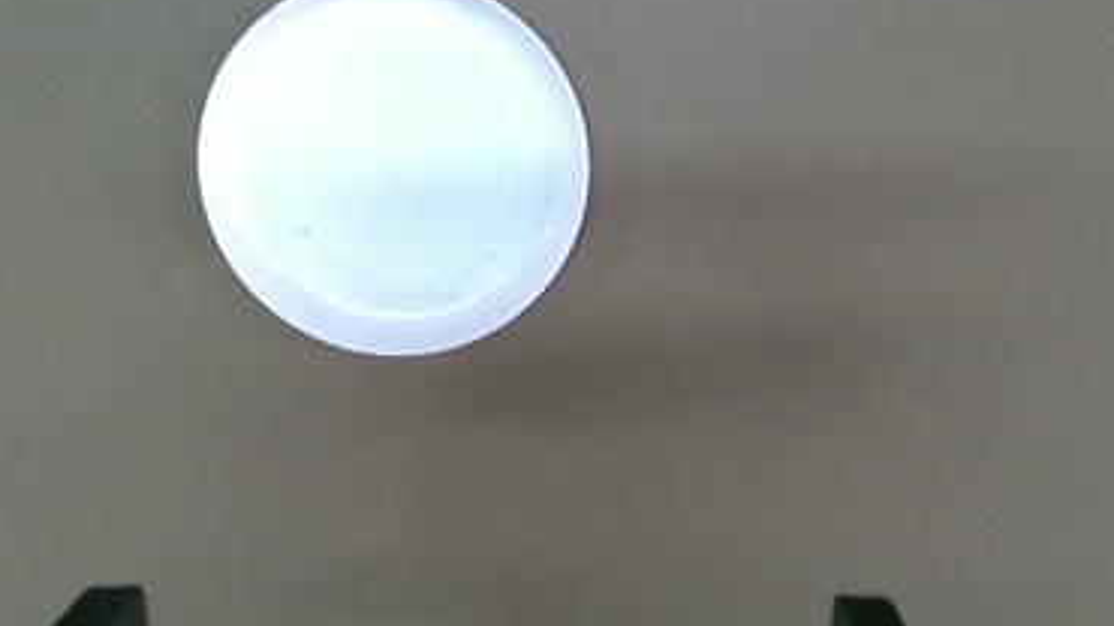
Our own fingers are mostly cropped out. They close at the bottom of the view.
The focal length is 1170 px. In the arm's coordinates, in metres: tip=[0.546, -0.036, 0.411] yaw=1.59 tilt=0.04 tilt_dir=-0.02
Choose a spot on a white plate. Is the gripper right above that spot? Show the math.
White plate: at (392, 158)
Spot straight below the gripper: (547, 193)
Gap right in the picture ≈ -0.074 m
Gap up in the picture ≈ 0.018 m
Picture right, in the arm's axes = (cos(yaw), sin(yaw)) = (cos(1.59), sin(1.59)) = (-0.019, 1.000)
Picture up, in the arm's axes = (-sin(yaw), cos(yaw)) = (-1.000, -0.019)
Move = gap right * picture right + gap up * picture up = -0.074 * (-0.019, 1.000) + 0.018 * (-1.000, -0.019) = (-0.017, -0.074) m
New position = tip + move = (0.546, -0.036) + (-0.017, -0.074) = (0.529, -0.110) m
Distance to move = sqrt((-0.017)^2 + (-0.074)^2) = 0.076 m
Lined up (within 0.02 m)? 0.076 >= 0.02, so no
